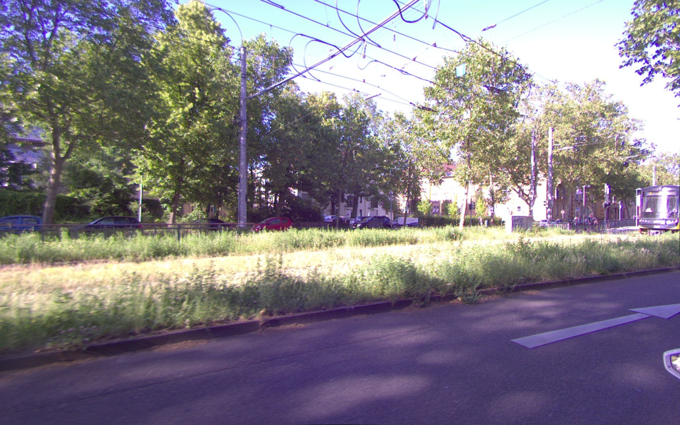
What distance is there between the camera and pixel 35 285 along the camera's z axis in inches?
234

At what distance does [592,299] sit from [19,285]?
979cm

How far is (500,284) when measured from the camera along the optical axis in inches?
256

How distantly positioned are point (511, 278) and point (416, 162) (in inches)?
923

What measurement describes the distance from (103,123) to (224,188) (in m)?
14.9

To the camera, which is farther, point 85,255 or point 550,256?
point 85,255

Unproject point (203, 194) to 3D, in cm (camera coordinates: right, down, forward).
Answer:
(-1293, -180, 3237)

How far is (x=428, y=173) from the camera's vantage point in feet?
98.0

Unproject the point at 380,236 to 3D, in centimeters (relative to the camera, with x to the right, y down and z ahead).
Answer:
(164, 88, 1519)

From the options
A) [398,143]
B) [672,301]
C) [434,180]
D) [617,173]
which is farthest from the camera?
[617,173]

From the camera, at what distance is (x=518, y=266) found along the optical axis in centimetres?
727

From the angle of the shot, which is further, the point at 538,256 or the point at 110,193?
the point at 110,193

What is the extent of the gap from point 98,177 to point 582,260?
132 ft

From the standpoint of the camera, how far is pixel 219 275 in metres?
6.91

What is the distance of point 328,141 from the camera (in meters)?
28.0

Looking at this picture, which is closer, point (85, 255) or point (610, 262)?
point (610, 262)

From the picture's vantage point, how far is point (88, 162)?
113 ft

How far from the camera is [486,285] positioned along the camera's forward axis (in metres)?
6.28

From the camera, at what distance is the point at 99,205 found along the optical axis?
33342 mm

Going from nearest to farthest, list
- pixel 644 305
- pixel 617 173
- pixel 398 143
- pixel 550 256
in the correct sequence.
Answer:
pixel 644 305
pixel 550 256
pixel 398 143
pixel 617 173

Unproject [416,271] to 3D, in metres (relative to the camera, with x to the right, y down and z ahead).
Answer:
(1.30, 0.96, 6.12)

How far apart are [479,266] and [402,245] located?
22.7ft

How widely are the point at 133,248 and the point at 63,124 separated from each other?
1590 centimetres
